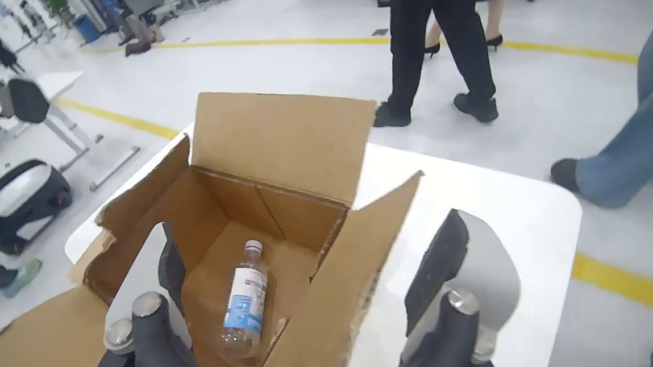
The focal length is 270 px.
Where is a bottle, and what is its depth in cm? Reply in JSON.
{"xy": [245, 304], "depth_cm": 40.6}
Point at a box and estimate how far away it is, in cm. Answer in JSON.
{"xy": [271, 171], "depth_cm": 36.9}
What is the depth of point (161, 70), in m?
3.073
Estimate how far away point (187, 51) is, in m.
3.229
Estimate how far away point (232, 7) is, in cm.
381.0
